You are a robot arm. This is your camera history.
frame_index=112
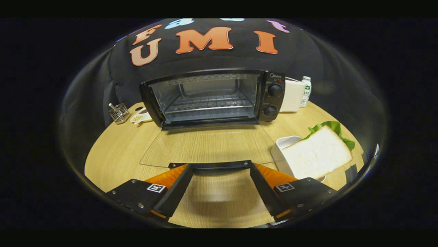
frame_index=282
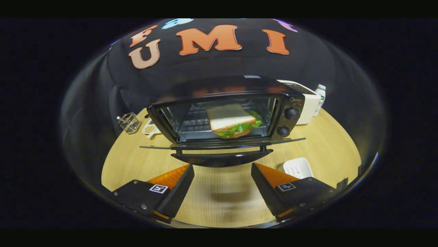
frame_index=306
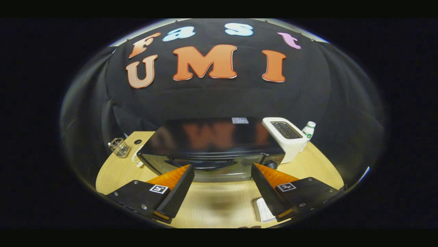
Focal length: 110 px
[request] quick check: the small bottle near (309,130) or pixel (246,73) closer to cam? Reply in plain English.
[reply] Between the small bottle near (309,130) and pixel (246,73), the one that comes first in depth is the small bottle near (309,130).
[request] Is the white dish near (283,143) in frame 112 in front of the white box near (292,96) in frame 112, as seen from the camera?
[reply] yes
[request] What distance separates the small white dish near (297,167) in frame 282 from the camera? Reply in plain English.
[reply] The camera is separated from the small white dish near (297,167) in frame 282 by 212 mm.
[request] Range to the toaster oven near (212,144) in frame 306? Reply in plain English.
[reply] From where the picture was taken, the toaster oven near (212,144) in frame 306 is about 265 mm away.
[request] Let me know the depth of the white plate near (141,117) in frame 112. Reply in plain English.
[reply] The camera sees the white plate near (141,117) in frame 112 at a depth of 431 mm.
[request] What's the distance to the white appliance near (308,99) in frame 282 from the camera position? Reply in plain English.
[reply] Looking through the camera, the white appliance near (308,99) in frame 282 is about 274 mm away.
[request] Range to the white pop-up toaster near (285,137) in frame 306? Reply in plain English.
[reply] The white pop-up toaster near (285,137) in frame 306 has a depth from the camera of 346 mm.
